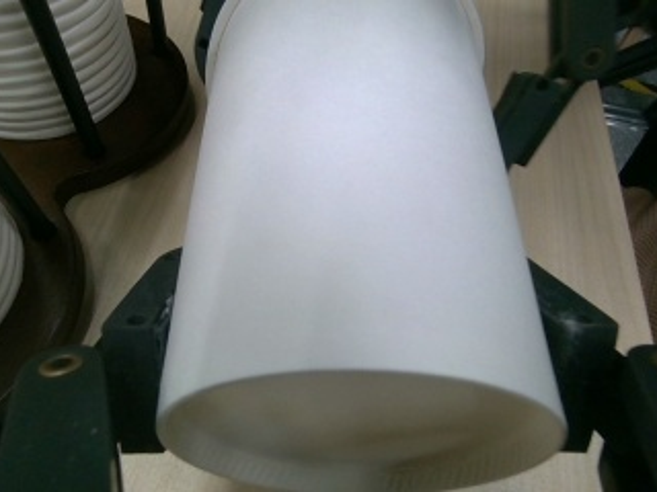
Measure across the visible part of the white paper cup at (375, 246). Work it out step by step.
Real span ~ 5.0 cm
Opposite edges: (185, 246), (522, 246)
Apparent span = 522 - 185 = 337 px
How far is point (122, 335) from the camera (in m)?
0.066
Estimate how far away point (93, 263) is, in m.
0.159
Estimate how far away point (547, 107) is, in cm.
11.0
